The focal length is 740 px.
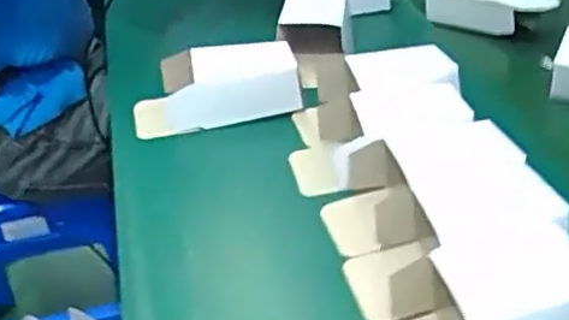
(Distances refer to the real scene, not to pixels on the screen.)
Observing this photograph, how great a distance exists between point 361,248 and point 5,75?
0.618m

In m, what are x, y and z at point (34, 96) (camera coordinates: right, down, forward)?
(-0.304, -0.079, 0.985)

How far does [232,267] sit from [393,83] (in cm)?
22.5

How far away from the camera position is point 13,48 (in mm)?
944

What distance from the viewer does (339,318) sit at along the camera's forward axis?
0.469 meters

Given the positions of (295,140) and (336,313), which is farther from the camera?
(295,140)

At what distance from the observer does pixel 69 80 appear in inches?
39.26

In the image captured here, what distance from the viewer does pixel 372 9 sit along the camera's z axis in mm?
881

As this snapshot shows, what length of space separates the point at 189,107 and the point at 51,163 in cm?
41.1

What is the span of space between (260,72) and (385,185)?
174mm

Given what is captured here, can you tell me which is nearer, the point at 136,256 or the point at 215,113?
the point at 136,256

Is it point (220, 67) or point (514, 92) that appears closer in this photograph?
point (220, 67)

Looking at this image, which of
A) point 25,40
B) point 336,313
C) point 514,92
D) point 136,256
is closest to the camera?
point 336,313

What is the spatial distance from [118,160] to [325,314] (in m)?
0.251

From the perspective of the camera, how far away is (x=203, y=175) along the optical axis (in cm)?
62.9

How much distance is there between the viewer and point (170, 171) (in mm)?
634

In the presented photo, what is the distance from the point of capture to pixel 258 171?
62.7 centimetres

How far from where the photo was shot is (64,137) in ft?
3.311

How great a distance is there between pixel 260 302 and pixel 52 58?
23.84 inches

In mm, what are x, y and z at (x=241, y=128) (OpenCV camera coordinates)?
(-36, -28, 671)

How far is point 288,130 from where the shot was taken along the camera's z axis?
66.9 centimetres

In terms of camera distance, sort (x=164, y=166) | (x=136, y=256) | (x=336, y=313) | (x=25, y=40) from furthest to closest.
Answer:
(x=25, y=40) → (x=164, y=166) → (x=136, y=256) → (x=336, y=313)

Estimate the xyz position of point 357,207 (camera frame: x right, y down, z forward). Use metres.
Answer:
(0.055, 0.035, 0.550)
